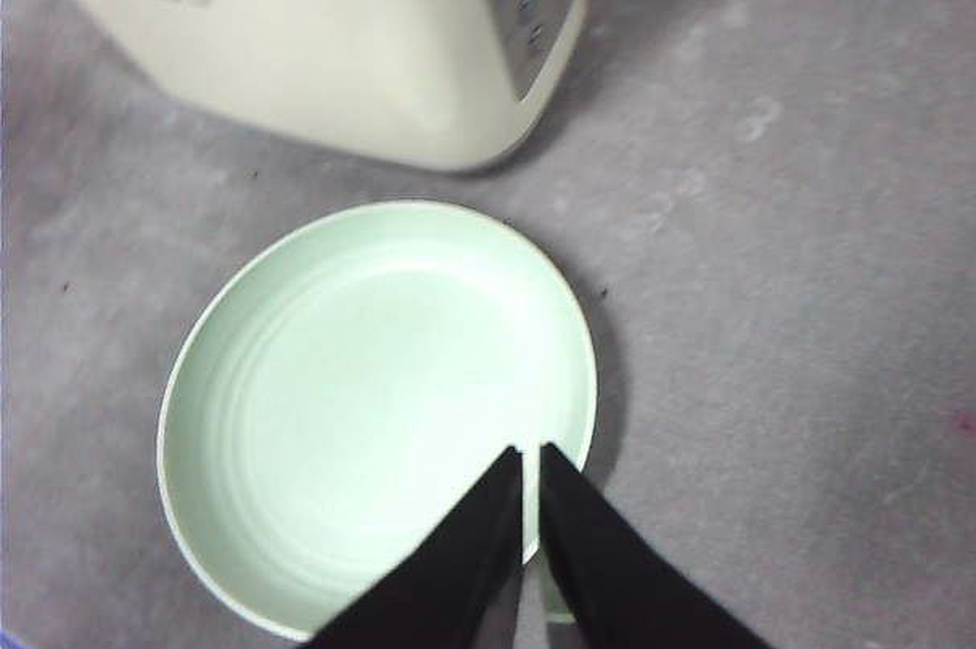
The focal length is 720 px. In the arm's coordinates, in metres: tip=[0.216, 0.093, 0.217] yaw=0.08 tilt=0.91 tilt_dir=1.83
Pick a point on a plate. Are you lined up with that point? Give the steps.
Plate: pixel (370, 407)
Going straight down, the gripper lands at: (634, 605)
Error right in the picture ~ -0.118 m
Error up in the picture ~ 0.086 m
Picture right, in the arm's axes = (cos(yaw), sin(yaw)) = (cos(0.08), sin(0.08)) = (0.997, 0.080)
Picture up, in the arm's axes = (-sin(yaw), cos(yaw)) = (-0.080, 0.997)
Move = error right * picture right + error up * picture up = -0.118 * (0.997, 0.080) + 0.086 * (-0.080, 0.997) = (-0.125, 0.076) m
Goal = tip + move = (0.216, 0.093) + (-0.125, 0.076) = (0.091, 0.169) m
Distance to move = sqrt((-0.125)**2 + 0.076**2) = 0.146 m
Lined up (within 0.02 m)? 0.146 >= 0.02, so no
